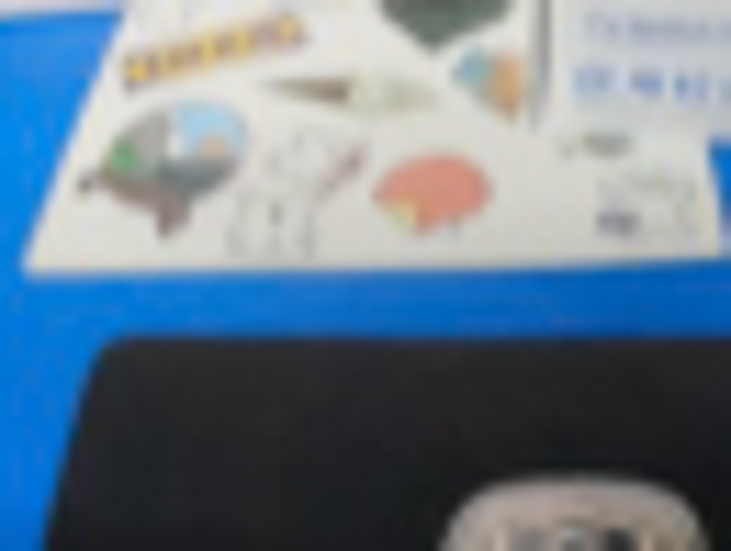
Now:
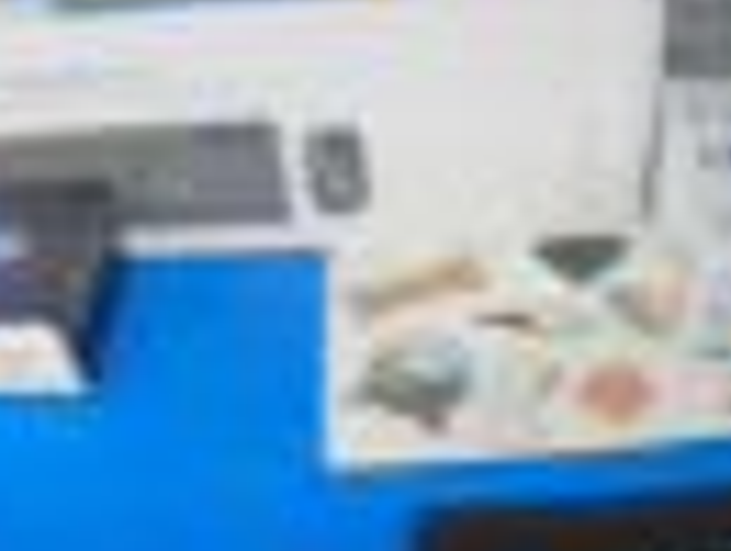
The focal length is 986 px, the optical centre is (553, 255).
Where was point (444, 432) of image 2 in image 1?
[179, 231]
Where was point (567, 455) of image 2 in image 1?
[342, 273]
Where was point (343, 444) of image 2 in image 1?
[51, 243]
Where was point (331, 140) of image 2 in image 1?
out of view
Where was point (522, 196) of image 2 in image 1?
out of view
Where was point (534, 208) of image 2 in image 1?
out of view
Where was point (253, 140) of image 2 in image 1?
out of view
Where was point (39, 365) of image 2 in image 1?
out of view
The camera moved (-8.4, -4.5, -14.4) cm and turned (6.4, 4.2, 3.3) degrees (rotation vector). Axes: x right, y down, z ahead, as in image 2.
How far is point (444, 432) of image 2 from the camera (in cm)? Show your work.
Same point in image 1: (179, 231)
Lens distortion: too large to triangulate
Depth ≈ 41.4 cm
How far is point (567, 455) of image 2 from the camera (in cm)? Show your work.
Same point in image 1: (342, 273)
Lens distortion: small
Corrected for the turn = (342, 273) rotated by (-6.4, -4.2, -3.3) degrees = (267, 400)
Disparity in x = 267 - 567 = -300 px
Pixels from centre = 267 - 553 = -286 px
Depth = (focal length * move right - pixels from centre * move ahead) / disparity = (986 * (-8.4) - (-286) * (-14.4)) / (-300) = (-8282.4 - 4118.4) / (-300) = -12400.8 / (-300) = 41.3 cm
